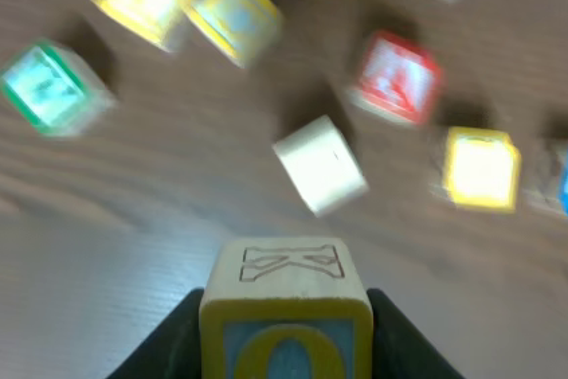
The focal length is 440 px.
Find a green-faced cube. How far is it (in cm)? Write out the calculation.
Position in the image: (54, 88)
Endpoints: (25, 116), (85, 62)
Apparent span = √((85 - 25)² + (116 - 62)²) = 81 px
Real span ≈ 3.8 cm
Distance from the camera = focal length × real span / apparent span = 440 × 3.8 / 81 = 20.6 cm
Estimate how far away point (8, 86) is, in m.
0.193
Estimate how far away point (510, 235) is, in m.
0.240
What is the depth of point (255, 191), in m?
0.232
